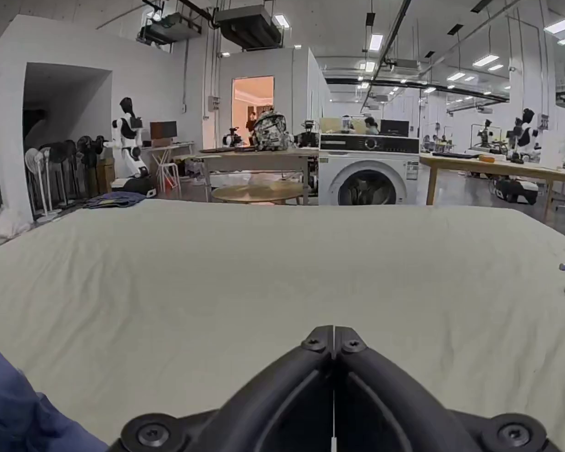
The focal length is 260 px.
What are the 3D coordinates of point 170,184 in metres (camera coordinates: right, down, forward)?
(-2.005, -0.701, 4.404)

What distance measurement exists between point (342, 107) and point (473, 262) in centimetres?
808.5

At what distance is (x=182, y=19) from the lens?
4.24 m

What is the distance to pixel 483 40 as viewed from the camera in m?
4.68

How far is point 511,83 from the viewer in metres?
4.05

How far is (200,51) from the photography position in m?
5.26

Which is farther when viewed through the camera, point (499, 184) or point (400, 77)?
point (400, 77)

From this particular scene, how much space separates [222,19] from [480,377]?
6135mm

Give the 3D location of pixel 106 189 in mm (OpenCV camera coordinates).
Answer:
(-3319, -612, 4204)

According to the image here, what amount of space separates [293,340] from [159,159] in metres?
4.92

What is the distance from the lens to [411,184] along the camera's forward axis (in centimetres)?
136.9

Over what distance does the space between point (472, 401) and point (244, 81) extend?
7.48 metres

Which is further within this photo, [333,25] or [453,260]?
[333,25]

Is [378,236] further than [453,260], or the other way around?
[378,236]

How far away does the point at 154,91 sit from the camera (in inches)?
197.37

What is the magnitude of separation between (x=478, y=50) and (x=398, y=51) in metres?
2.61

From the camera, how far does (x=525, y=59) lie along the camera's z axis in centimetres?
333.6

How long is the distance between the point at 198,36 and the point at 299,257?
674.1cm

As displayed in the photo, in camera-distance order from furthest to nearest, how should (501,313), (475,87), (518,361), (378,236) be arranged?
(475,87) → (378,236) → (501,313) → (518,361)

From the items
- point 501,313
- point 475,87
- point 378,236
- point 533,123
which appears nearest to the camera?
point 501,313

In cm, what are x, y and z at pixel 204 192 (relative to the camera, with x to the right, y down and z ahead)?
(-130.5, -53.4, 420.4)

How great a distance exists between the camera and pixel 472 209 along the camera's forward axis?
87.1 cm

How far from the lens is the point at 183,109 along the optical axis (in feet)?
18.84
